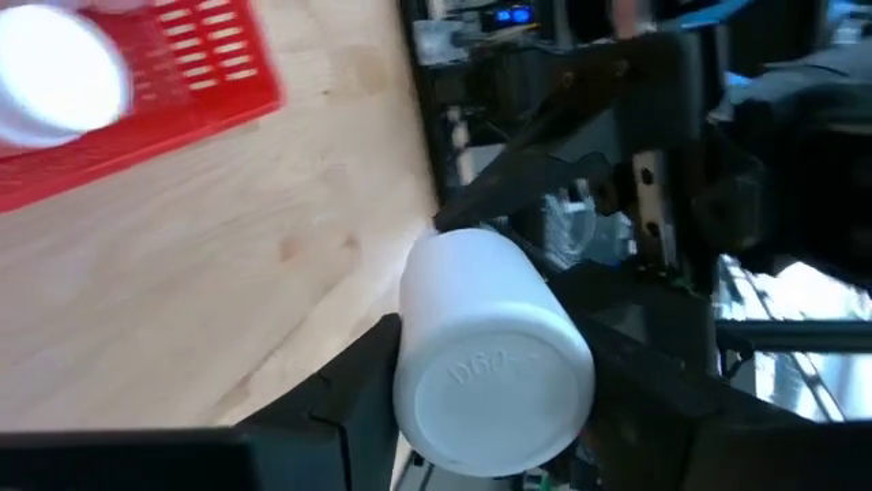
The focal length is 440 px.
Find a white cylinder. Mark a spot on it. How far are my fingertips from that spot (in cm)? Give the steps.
Where the fingertips would meet: pixel (480, 327), depth: about 11.0 cm
White cylinder: pixel (495, 367), depth: about 8.3 cm
Ahead = object depth - fingertip depth = 8.3 - 11.0 = -2.7 cm
Right of the fingertips: about 0.0 cm
Down from the fingertips: about 0.3 cm
Distance = sqrt(ahead^2 + right^2 + down^2) = sqrt((-2.7)^2 + 0.0^2 + 0.3^2) = 2.7 cm
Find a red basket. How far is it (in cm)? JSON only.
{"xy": [188, 41], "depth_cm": 23.4}
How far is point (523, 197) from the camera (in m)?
0.132
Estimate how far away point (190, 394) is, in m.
0.249
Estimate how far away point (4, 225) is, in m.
0.176
